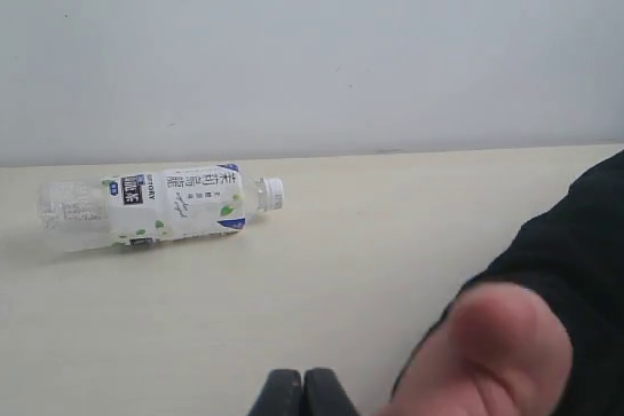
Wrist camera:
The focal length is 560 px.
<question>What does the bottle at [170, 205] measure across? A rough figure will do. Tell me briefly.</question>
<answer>61 millimetres wide.</answer>
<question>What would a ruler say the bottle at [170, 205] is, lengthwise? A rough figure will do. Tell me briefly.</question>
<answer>Best guess, 214 millimetres.</answer>
